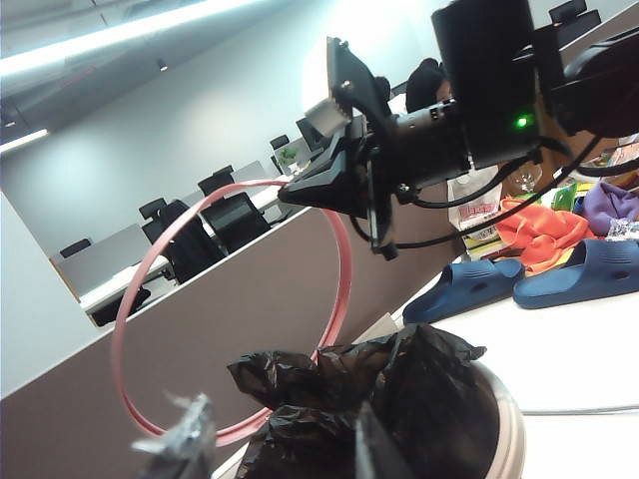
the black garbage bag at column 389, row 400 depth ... 0.3 m.
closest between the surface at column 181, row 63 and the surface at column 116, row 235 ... The surface at column 116, row 235.
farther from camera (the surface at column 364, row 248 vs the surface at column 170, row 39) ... The surface at column 170, row 39.
